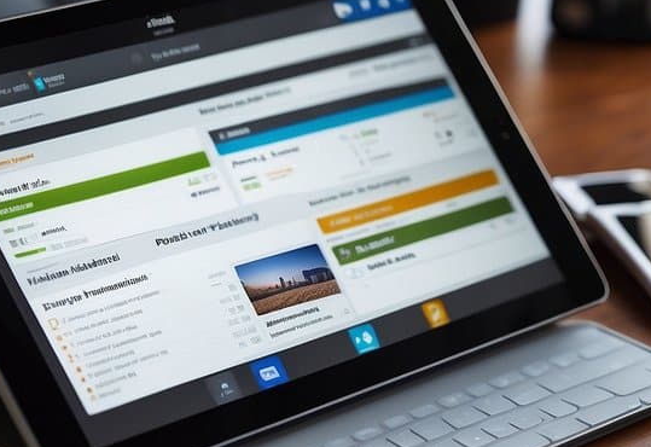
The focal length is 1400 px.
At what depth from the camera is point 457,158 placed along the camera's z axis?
88 centimetres

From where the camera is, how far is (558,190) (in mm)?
1045

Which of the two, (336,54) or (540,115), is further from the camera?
(540,115)

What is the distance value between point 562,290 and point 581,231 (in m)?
0.15

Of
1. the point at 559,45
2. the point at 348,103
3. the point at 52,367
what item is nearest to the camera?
the point at 52,367

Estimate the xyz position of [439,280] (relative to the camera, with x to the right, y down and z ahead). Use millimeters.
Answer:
(68, 34, 841)

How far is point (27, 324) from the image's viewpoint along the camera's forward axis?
2.34 ft

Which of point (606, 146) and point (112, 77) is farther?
point (606, 146)

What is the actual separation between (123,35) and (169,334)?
0.18 m

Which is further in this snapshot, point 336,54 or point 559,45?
point 559,45

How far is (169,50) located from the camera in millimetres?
822

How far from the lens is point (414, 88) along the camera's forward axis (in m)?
0.89

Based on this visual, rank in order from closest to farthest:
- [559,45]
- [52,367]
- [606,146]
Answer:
[52,367] → [606,146] → [559,45]

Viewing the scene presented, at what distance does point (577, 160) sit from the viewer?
1.16 m

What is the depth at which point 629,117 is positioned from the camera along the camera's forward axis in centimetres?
126

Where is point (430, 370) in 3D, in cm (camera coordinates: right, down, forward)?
(6, 9, 83)

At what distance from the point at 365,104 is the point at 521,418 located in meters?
0.22

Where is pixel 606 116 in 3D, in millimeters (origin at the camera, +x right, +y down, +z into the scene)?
(250, -95, 1258)

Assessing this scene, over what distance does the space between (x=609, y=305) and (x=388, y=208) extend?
0.18m

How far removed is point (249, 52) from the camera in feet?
2.78

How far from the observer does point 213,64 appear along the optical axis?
83cm

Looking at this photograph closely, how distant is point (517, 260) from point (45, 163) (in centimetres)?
30

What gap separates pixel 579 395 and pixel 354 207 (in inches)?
6.7
